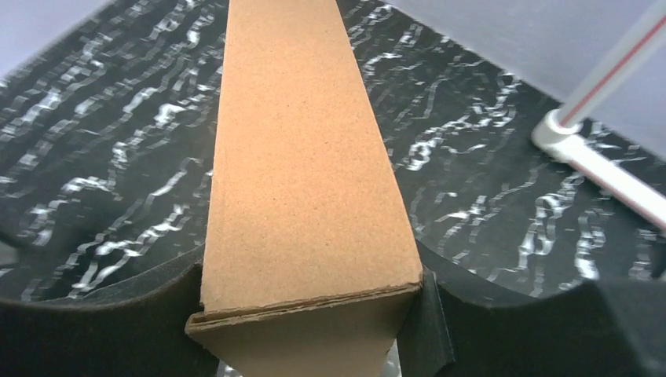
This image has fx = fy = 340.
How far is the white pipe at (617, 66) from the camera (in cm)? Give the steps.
Actual span ~ 2.5 cm
Endpoints: (605, 55), (628, 76)
Span in pixels = sqrt((628 - 605)**2 + (76 - 55)**2) = 31 px
Depth = focal length * actual span / span in pixels = 340 * 2.5 / 31 = 27.4 cm
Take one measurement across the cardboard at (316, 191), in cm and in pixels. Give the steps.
Actual span ~ 6.1 cm
Endpoints: (213, 178), (402, 203)
Span in pixels = sqrt((402 - 213)**2 + (203 - 178)**2) = 191 px
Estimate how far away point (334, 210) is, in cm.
10.4
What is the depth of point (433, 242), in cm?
38.3
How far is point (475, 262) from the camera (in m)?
0.37
